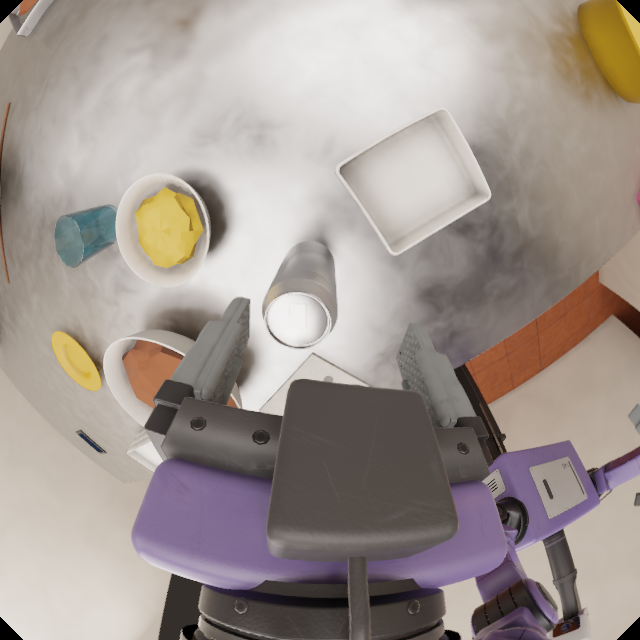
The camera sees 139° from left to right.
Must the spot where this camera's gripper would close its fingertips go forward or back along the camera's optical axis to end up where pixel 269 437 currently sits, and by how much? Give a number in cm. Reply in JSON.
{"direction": "back", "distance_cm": 9.4}

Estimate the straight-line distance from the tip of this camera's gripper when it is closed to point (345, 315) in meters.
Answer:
0.247

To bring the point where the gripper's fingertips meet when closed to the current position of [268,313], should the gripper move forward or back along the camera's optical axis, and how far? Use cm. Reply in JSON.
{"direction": "forward", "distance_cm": 6.6}

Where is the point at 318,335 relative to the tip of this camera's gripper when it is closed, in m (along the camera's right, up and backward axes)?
(-0.006, -0.008, -0.075)

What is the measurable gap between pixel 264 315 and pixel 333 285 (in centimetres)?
7.2

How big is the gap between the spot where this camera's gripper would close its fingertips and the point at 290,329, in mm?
79

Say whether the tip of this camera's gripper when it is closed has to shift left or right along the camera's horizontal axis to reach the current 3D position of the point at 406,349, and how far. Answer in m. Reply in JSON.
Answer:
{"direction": "right", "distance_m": 0.047}

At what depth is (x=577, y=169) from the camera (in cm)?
23.8

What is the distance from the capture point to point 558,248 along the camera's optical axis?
1.042 feet

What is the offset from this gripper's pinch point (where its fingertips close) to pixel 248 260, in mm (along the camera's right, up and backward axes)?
(-107, 91, -202)

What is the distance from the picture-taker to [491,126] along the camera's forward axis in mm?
239

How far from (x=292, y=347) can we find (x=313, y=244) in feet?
0.473

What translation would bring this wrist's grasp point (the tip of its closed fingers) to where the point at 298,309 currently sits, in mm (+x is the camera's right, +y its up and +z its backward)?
(-23, 15, -61)

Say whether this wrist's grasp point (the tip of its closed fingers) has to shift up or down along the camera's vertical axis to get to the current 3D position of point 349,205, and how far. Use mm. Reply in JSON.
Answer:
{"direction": "up", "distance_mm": 154}

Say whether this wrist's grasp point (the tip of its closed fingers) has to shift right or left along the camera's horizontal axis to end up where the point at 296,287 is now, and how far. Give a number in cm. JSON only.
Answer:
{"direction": "left", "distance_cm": 2.4}

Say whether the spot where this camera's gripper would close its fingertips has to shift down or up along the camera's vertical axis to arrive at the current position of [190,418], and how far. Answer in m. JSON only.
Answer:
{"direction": "down", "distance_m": 0.021}

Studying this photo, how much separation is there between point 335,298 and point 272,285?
0.188 ft

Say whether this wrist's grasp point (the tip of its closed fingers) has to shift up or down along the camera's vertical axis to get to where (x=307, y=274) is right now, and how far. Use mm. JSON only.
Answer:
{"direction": "up", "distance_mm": 46}

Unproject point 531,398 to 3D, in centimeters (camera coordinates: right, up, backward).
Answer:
(171.2, -63.5, -158.0)

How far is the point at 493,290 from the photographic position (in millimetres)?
369
